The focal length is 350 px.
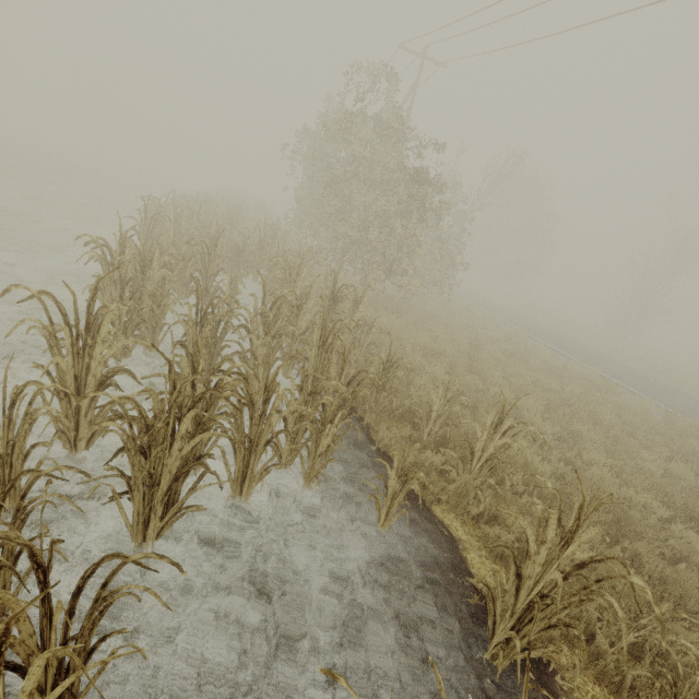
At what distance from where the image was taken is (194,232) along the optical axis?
10.2m

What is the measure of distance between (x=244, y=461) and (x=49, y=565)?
214cm

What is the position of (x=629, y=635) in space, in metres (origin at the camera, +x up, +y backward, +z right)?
(-2.59, -3.17, 2.54)

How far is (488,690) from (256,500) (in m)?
2.63

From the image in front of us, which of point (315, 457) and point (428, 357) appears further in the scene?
point (428, 357)

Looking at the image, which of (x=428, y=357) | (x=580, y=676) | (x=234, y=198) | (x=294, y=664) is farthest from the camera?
(x=234, y=198)

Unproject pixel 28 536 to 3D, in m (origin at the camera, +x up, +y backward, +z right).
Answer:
(-1.56, -2.90, -2.66)

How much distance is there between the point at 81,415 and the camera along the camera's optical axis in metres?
3.43

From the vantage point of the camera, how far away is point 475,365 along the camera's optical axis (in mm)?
9070

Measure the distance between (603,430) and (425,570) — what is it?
695 centimetres

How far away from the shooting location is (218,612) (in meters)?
2.81

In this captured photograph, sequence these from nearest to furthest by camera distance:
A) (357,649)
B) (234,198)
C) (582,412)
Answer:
1. (357,649)
2. (582,412)
3. (234,198)

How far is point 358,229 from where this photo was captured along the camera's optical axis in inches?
543

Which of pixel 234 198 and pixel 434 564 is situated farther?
pixel 234 198

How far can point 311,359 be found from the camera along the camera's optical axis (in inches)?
187

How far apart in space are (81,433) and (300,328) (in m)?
3.48

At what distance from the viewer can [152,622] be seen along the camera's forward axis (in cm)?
263

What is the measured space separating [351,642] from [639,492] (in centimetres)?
536

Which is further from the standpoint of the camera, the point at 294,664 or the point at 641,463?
the point at 641,463

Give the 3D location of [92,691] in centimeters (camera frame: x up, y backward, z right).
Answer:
(-217, -221, -163)

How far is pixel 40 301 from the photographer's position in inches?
117

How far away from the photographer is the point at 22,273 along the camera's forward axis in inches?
292
